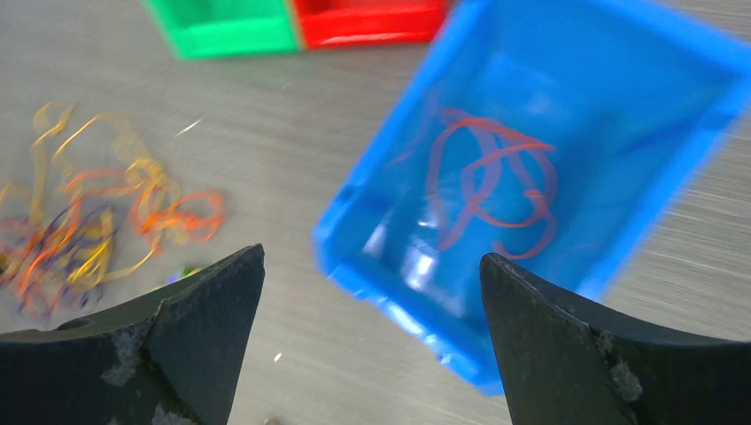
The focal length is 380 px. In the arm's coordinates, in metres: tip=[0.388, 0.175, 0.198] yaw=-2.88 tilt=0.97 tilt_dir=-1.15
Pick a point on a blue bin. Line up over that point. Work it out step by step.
Blue bin: pixel (572, 101)
Where the gripper would land: (422, 249)
Gap right in the picture ≈ 0.120 m
Gap up in the picture ≈ 0.117 m
Picture right, in the arm's axes = (cos(yaw), sin(yaw)) = (cos(-2.88), sin(-2.88)) = (-0.966, -0.259)
Picture up, in the arm's axes = (-sin(yaw), cos(yaw)) = (0.259, -0.966)
Move = gap right * picture right + gap up * picture up = 0.120 * (-0.966, -0.259) + 0.117 * (0.259, -0.966) = (-0.086, -0.144) m
New position = tip + move = (0.388, 0.175) + (-0.086, -0.144) = (0.302, 0.031) m
Distance to move = sqrt((-0.086)^2 + (-0.144)^2) = 0.168 m
Lined up before the move (within 0.02 m)? 0.168 >= 0.02, so no
